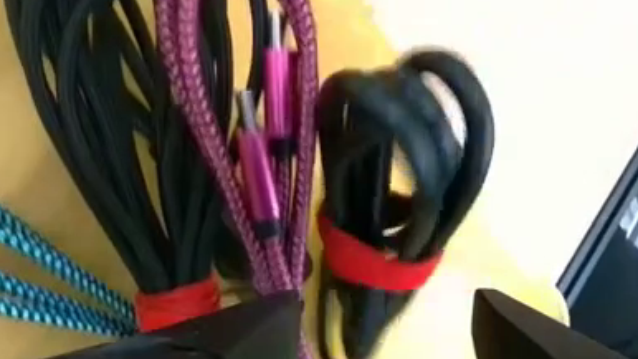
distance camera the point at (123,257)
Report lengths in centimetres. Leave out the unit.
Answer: 12.6
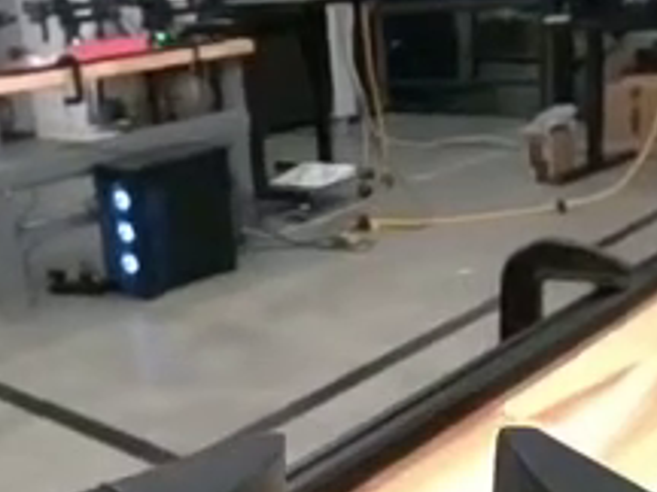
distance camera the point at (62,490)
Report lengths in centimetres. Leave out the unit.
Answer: 200.6
